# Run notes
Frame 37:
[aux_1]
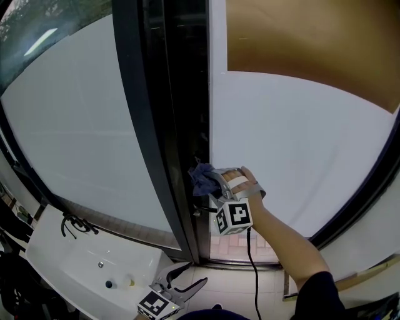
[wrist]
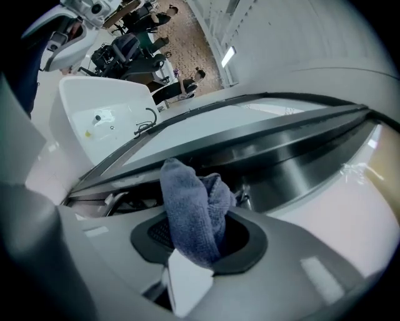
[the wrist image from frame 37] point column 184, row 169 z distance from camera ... 8.6 centimeters
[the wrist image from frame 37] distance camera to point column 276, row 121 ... 17.8 centimeters
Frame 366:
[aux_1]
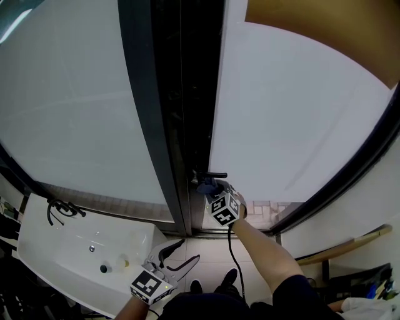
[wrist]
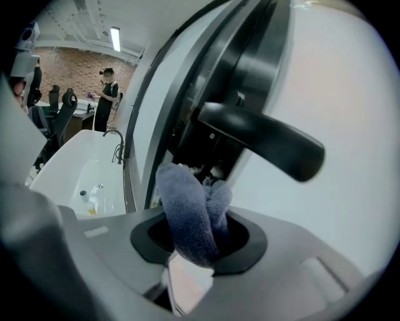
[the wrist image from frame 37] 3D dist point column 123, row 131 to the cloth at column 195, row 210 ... 158.2 centimeters
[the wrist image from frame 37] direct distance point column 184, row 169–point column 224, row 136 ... 13.8 centimeters
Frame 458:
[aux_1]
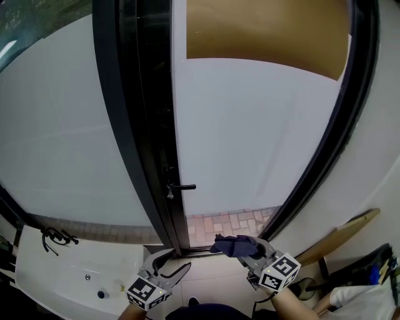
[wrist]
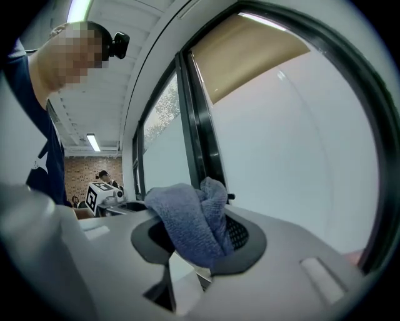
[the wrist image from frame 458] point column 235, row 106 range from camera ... 39.3 centimeters
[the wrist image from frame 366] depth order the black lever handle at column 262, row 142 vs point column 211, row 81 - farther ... point column 211, row 81
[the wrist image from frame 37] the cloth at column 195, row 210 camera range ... 6.5 centimeters
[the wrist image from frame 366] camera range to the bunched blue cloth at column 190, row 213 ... 6.5 centimeters
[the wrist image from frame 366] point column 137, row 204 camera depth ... 77.4 centimeters
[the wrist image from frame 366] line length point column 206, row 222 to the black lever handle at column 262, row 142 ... 7.0 centimeters
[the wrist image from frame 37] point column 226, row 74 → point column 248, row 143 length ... 412.4 centimeters
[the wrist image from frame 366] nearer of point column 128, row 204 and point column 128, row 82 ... point column 128, row 204
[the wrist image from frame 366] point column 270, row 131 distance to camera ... 4.6 centimeters
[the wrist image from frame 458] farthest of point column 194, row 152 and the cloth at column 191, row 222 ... point column 194, row 152
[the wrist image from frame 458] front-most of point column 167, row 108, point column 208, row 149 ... point column 208, row 149
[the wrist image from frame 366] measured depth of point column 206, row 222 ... 6.6 centimeters
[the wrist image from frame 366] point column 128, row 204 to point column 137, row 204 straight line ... 16.1 centimeters
